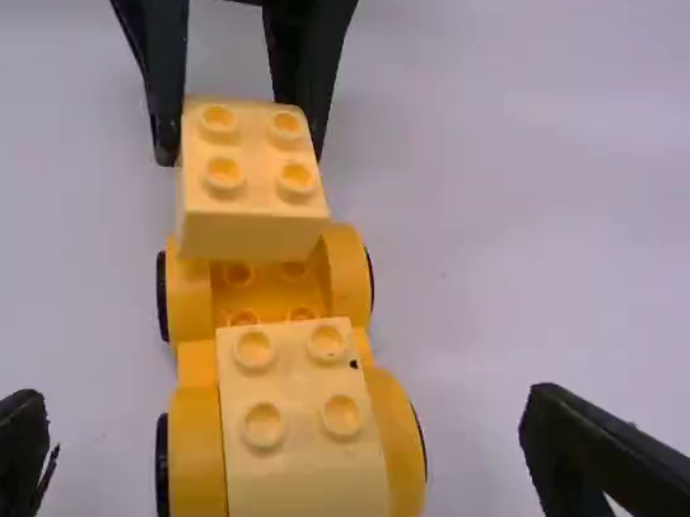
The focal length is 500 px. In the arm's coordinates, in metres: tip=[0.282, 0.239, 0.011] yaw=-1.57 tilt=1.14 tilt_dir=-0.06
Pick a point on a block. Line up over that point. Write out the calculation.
Block: at (252, 206)
Spot straight below the gripper: (281, 434)
Error right in the picture ≈ -0.009 m
Error up in the picture ≈ 0.041 m
Picture right, in the arm's axes = (cos(yaw), sin(yaw)) = (cos(-1.57), sin(-1.57)) = (0.001, -1.000)
Picture up, in the arm's axes = (-sin(yaw), cos(yaw)) = (1.000, 0.001)
Move = error right × picture right + error up × picture up = -0.009 × (0.001, -1.000) + 0.041 × (1.000, 0.001) = (0.041, 0.009) m
New position = tip + move = (0.282, 0.239) + (0.041, 0.009) = (0.323, 0.248) m
Length of the move = √(0.041² + 0.009²) = 0.042 m
Lined up to begin with (within 0.02 m)? 0.042 ≥ 0.02, so no
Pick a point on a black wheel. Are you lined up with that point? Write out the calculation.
Black wheel: at (164, 503)
Spot straight below the gripper: (281, 434)
Error right in the picture ≈ -0.024 m
Error up in the picture ≈ -0.010 m
Picture right, in the arm's axes = (cos(yaw), sin(yaw)) = (cos(-1.57), sin(-1.57)) = (0.001, -1.000)
Picture up, in the arm's axes = (-sin(yaw), cos(yaw)) = (1.000, 0.001)
Move = error right × picture right + error up × picture up = -0.024 × (0.001, -1.000) + (-0.010) × (1.000, 0.001) = (-0.010, 0.024) m
New position = tip + move = (0.282, 0.239) + (-0.010, 0.024) = (0.272, 0.263) m
Length of the move = √((-0.010)² + 0.024²) = 0.026 m
Lined up (within 0.02 m)? 0.026 ≥ 0.02, so no
